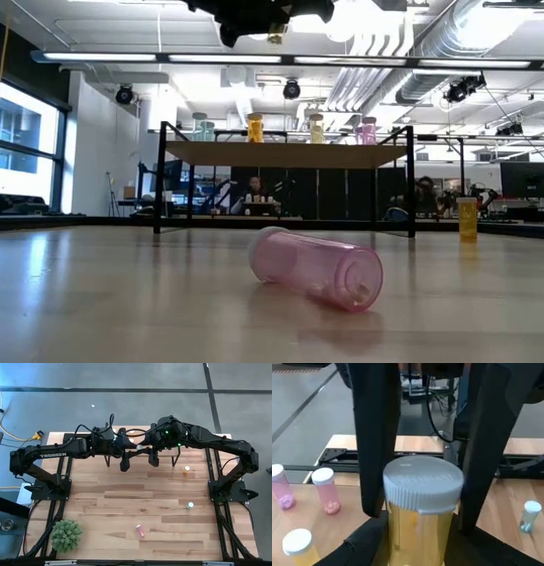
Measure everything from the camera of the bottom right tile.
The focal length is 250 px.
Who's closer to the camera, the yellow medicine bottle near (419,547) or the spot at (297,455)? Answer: The yellow medicine bottle near (419,547).
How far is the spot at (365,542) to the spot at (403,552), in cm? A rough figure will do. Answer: 2 centimetres.
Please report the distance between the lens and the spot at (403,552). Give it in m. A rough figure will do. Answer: 0.09 metres.
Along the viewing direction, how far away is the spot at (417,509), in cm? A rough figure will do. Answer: 8 centimetres.
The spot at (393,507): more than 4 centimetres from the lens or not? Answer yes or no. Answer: Yes.
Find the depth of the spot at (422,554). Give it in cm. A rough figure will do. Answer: 9 centimetres.
